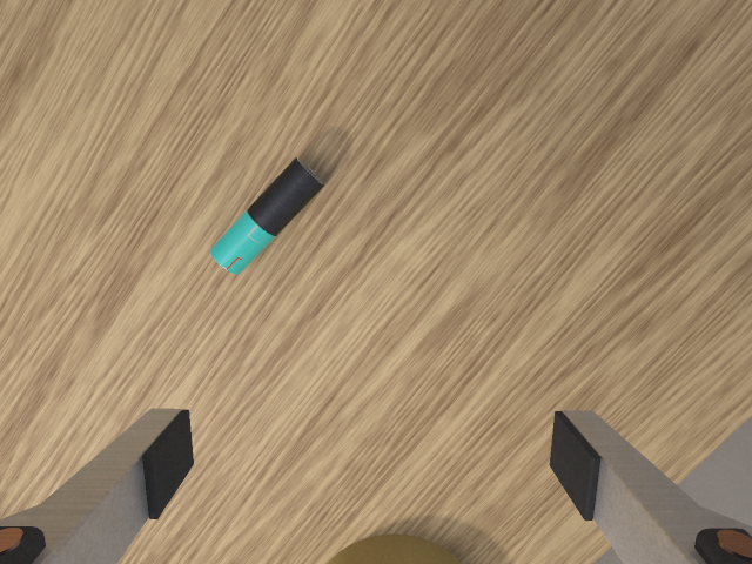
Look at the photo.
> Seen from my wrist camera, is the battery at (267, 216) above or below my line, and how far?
4.0cm up
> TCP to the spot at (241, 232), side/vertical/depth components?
7.0cm to the left, 3.1cm up, 14.7cm forward
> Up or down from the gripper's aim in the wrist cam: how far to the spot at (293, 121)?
9.0cm up
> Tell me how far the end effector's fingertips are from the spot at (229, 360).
19.8cm
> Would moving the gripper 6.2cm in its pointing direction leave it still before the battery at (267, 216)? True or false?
true
